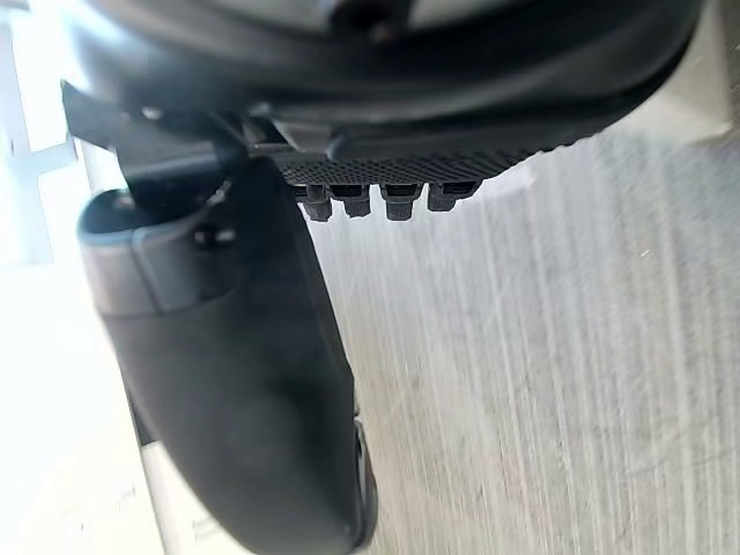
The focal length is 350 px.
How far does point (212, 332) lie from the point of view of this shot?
4.9 centimeters
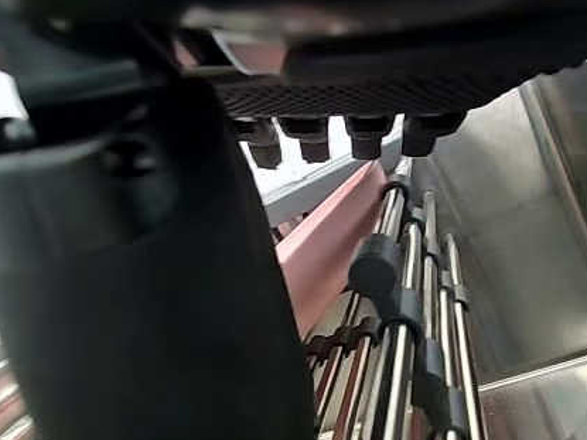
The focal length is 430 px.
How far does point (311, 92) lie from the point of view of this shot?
7.1 centimeters
